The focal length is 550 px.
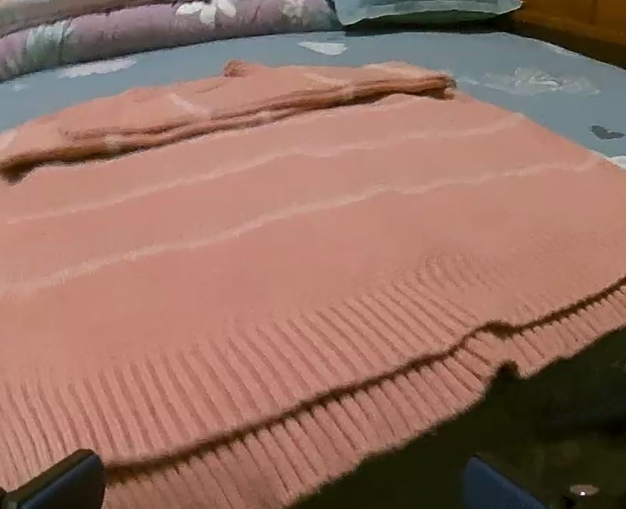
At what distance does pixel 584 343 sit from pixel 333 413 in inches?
4.74

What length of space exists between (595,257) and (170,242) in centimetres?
23.1

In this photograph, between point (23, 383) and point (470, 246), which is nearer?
point (23, 383)

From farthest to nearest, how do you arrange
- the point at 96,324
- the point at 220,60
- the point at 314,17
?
the point at 314,17 > the point at 220,60 > the point at 96,324

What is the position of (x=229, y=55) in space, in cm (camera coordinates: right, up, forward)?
(-13.1, 32.7, 85.4)

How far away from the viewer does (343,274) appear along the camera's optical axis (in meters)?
0.26

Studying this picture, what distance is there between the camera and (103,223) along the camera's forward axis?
0.31m

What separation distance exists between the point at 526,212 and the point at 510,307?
10.4 cm

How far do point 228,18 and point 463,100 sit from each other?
67.6 centimetres

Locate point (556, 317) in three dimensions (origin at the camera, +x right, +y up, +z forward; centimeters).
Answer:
(11.1, -2.6, 23.4)

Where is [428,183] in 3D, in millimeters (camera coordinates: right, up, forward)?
(74, 46, 350)

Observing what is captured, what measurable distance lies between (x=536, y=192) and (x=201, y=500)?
28.6cm

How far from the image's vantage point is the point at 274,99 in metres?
0.51

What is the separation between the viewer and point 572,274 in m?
0.26

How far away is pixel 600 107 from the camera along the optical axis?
23.71 inches

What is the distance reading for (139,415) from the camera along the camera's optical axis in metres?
0.18

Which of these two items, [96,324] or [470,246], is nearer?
[96,324]

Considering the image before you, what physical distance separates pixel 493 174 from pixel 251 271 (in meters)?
0.20

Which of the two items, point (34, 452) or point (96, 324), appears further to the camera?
point (96, 324)

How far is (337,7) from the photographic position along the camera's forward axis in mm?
1047

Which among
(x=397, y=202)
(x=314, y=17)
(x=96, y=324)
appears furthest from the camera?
(x=314, y=17)

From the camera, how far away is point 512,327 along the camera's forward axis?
22.6 cm

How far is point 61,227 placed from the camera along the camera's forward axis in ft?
1.02
